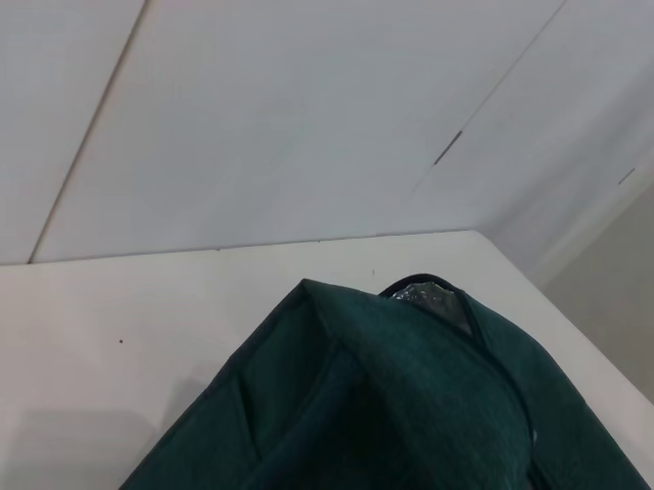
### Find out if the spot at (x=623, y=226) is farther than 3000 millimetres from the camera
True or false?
false

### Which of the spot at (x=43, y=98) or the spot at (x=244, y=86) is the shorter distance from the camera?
the spot at (x=43, y=98)

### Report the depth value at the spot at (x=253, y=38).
about 350 millimetres

